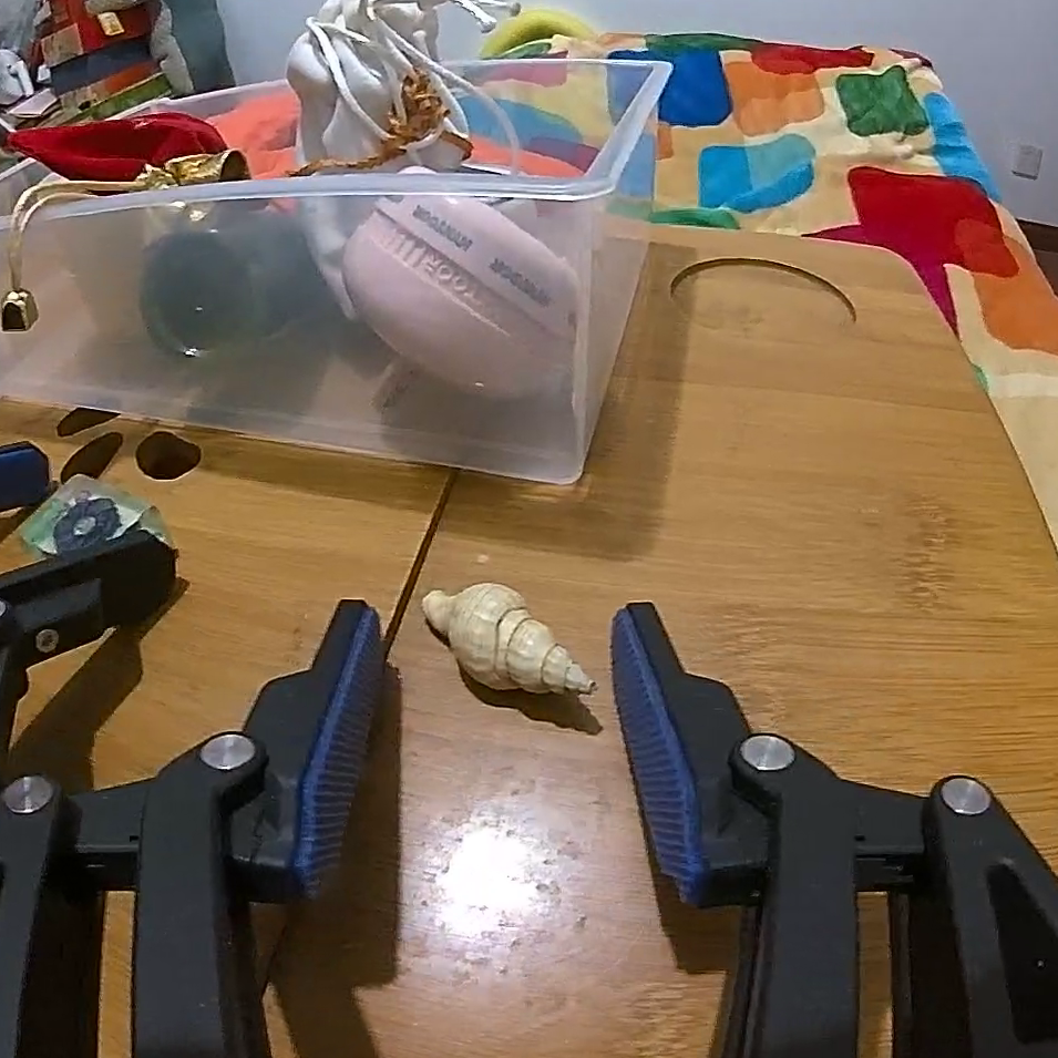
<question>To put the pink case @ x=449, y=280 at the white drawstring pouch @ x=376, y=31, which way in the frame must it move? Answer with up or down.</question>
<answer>up</answer>
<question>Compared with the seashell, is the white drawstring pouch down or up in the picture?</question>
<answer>up</answer>
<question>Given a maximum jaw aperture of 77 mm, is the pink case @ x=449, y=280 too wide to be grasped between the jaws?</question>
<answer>No.</answer>
